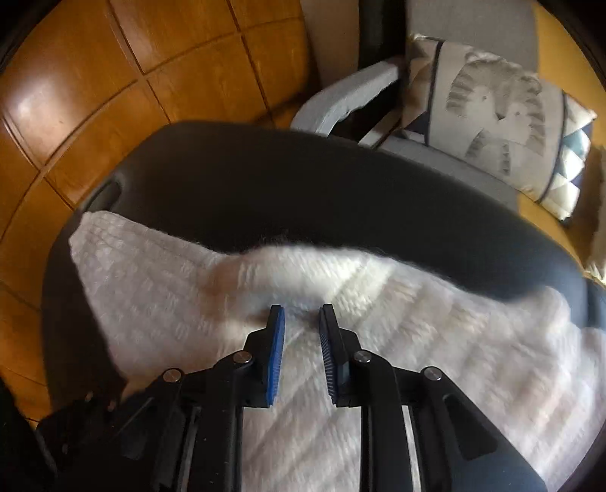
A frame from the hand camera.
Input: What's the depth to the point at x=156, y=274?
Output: about 0.168 m
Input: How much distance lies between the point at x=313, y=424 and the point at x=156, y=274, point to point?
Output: about 0.161 m
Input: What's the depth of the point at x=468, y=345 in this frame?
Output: about 0.088 m
